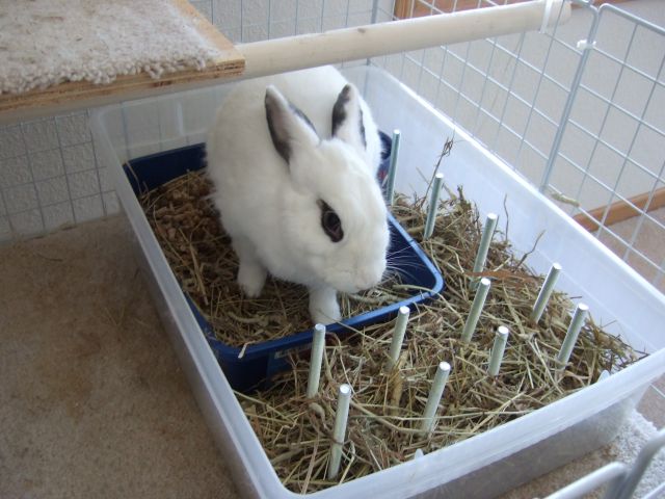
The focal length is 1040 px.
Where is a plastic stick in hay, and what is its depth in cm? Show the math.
Pixel: (339, 429)
Edge pixels: (331, 479), (346, 384)
Apparent span = sqrt((346 - 331)**2 + (479 - 384)**2) = 96 px
Physical span ~ 7.7 cm
Depth = focal length * physical span / apparent span = 1040 * 7.7 / 96 = 83.4 cm
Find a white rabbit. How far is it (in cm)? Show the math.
Pixel: (300, 185)
Edge pixels: (275, 75), (331, 320)
Apparent span = sqrt((331 - 275)**2 + (320 - 75)**2) = 251 px
Physical span ~ 22.7 cm
Depth = focal length * physical span / apparent span = 1040 * 22.7 / 251 = 94.1 cm
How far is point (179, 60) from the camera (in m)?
0.741
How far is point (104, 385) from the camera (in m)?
1.032
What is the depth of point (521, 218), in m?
1.123
